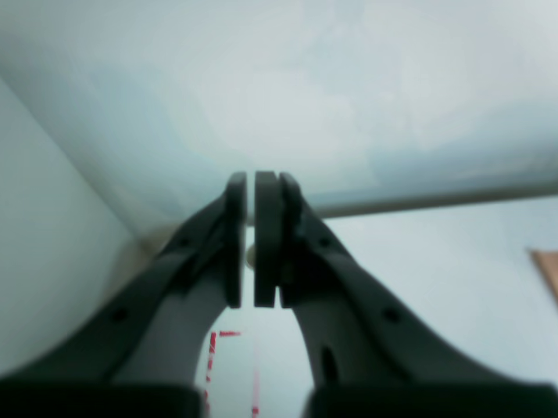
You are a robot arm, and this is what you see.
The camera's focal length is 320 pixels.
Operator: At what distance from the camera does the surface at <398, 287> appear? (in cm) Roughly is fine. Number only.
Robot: 53
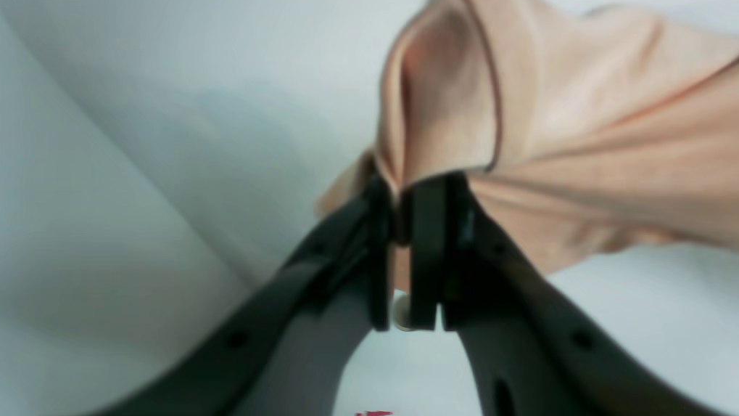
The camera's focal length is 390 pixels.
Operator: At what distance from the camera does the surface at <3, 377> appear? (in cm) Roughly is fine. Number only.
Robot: 48
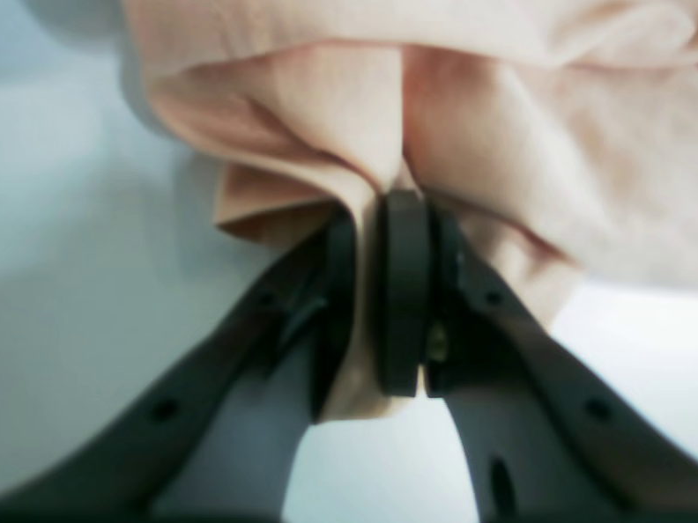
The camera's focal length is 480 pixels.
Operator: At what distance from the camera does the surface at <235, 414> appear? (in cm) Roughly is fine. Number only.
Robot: 7
